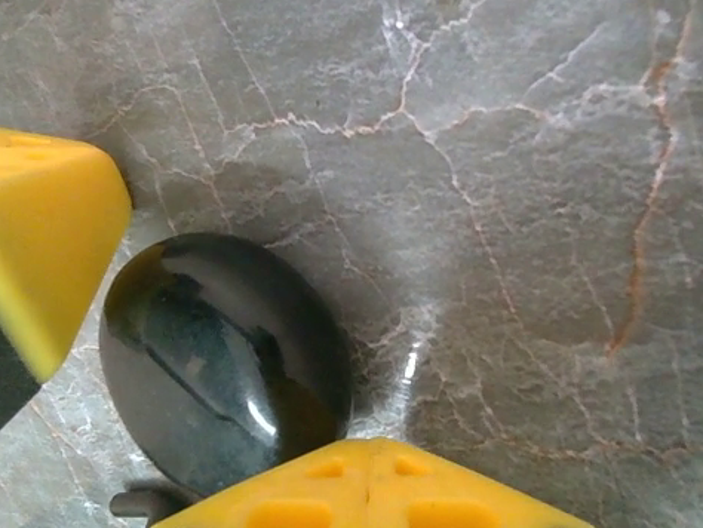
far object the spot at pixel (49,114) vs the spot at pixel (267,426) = spot at pixel (49,114)
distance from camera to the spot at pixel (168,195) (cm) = 11.1
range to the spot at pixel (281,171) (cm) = 9.5
